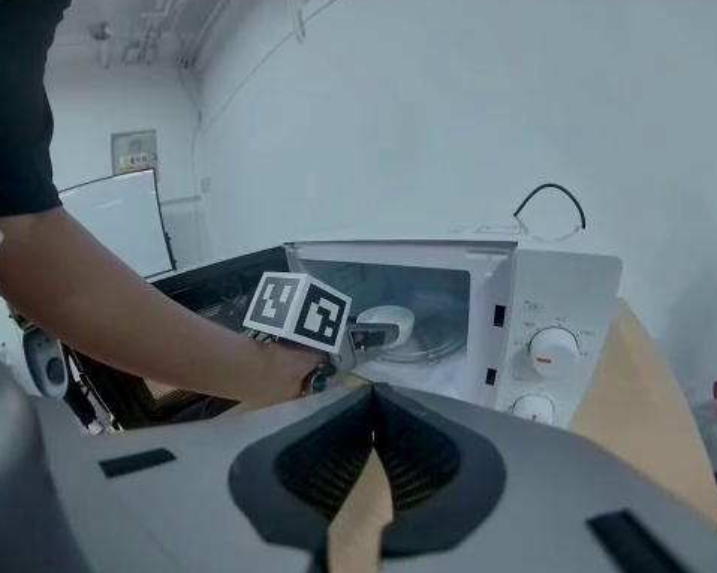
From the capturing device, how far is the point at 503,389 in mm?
181

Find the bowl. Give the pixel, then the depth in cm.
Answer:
(404, 323), 34.5 cm

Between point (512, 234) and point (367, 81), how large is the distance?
88.4 cm

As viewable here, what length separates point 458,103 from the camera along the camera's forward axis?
1.725 feet

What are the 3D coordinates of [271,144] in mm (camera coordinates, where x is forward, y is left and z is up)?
(1108, 509, 797)

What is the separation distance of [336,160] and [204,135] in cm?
177.5

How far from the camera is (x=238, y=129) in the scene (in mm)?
1270

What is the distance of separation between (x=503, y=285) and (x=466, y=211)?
576 mm

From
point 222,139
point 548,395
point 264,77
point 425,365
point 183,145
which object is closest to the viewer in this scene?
point 548,395

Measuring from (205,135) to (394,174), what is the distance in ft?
6.656

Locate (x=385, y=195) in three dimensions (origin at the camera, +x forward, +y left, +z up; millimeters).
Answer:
(809, -100, 347)

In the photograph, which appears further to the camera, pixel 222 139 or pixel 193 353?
pixel 222 139

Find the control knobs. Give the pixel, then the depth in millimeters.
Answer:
[550, 350], 131 millimeters

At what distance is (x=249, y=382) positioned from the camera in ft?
0.677

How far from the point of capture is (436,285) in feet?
1.668

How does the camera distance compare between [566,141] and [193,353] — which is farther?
[566,141]

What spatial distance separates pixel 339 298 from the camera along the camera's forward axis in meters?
0.246

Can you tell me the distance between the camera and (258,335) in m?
0.232

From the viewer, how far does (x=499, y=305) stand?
185mm
